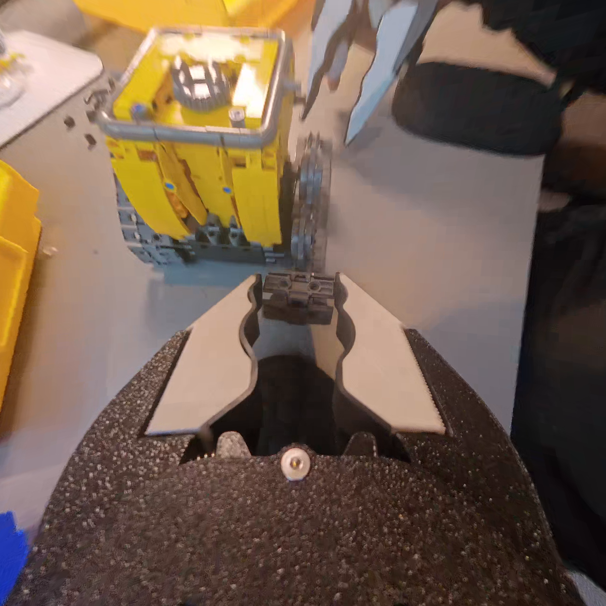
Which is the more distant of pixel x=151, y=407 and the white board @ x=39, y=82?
white board @ x=39, y=82

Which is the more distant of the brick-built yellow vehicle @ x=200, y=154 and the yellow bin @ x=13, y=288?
yellow bin

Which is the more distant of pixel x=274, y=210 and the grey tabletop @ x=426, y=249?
grey tabletop @ x=426, y=249

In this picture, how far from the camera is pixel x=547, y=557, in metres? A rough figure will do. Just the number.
0.04

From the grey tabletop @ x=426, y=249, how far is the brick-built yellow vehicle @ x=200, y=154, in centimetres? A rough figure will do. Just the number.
20

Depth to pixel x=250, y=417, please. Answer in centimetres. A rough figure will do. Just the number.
7

